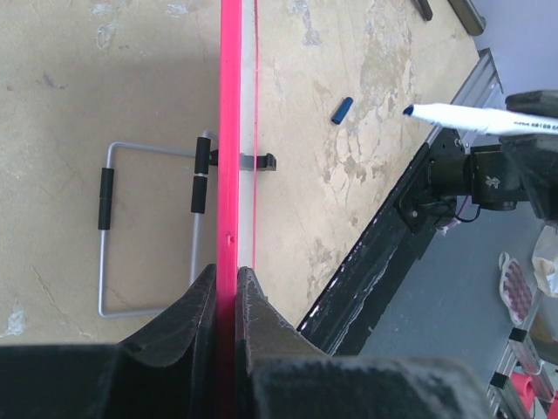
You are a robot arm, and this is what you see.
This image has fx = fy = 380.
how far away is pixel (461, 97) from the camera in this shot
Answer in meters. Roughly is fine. 0.68m
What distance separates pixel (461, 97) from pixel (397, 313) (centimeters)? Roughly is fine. 39cm
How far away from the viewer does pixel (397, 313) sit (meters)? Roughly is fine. 0.58m
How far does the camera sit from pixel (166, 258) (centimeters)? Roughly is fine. 35cm
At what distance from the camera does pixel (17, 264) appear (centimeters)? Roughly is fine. 27cm
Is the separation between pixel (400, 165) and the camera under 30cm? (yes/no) No
